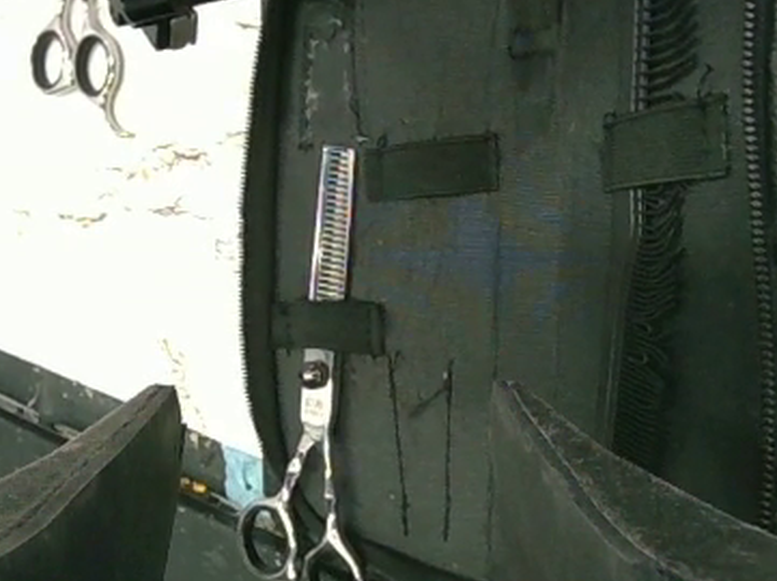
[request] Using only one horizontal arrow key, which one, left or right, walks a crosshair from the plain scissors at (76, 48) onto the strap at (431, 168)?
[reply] right
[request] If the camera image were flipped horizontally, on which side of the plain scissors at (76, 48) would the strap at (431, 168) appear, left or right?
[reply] left
